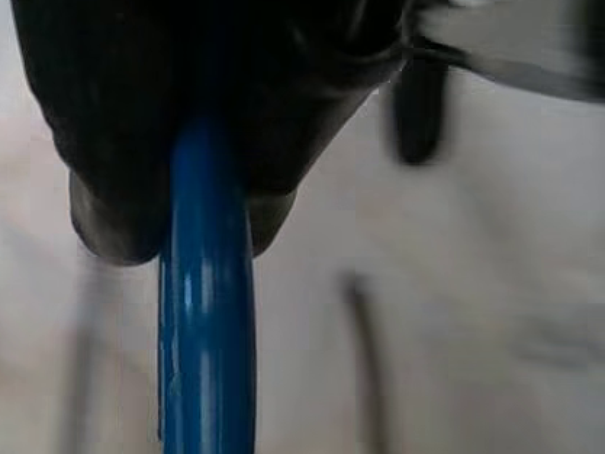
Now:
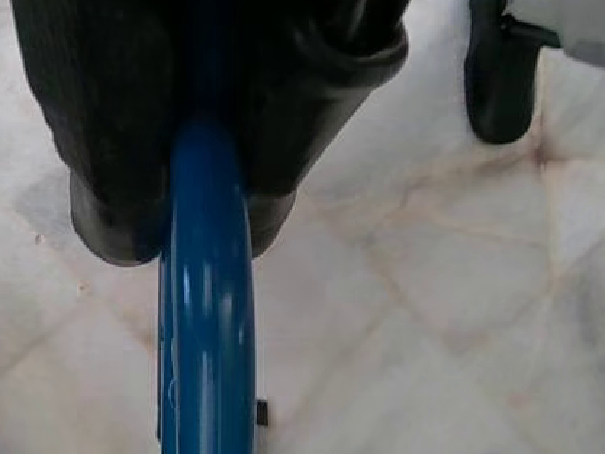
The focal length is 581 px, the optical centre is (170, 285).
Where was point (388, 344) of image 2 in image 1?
hidden
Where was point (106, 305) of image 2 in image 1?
out of view
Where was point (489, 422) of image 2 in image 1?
[350, 231]
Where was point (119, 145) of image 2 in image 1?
on the gripper
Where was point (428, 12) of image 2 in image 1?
out of view
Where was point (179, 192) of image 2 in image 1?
on the gripper
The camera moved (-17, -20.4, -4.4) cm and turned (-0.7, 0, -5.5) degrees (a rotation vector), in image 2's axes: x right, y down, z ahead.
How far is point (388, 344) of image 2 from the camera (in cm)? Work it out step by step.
Match in image 1: hidden, so can't triangulate
Depth by eye: about 64.6 cm
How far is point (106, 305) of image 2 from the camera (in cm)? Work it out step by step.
Match in image 1: out of view, so can't triangulate
Depth by eye: about 65.0 cm
